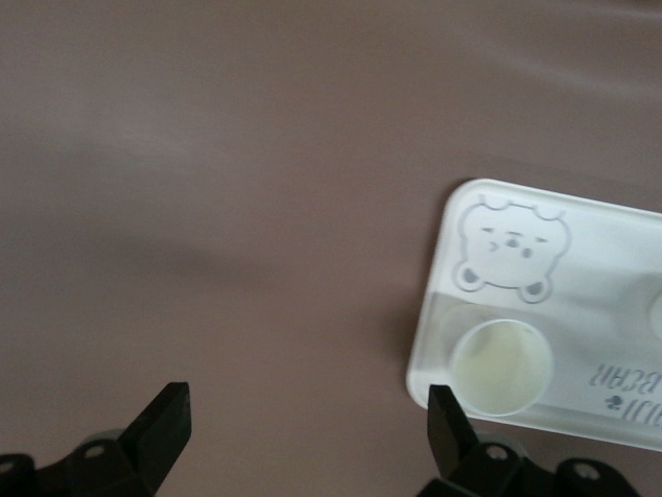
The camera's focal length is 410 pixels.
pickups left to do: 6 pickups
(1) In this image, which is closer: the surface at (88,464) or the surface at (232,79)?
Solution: surface at (88,464)
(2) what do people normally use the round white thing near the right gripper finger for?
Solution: holding drinks
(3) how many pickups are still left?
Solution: there are 6 pickups left to do.
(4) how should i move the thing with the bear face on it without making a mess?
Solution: keep it level and lift it slowly so the cup on it doesn't tip over.
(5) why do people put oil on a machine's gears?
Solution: oil cuts down friction so the gears turn smoothly and wear out more slowly.
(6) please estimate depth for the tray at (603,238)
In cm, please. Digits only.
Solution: 36.7
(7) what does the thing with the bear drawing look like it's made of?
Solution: probably white plastic
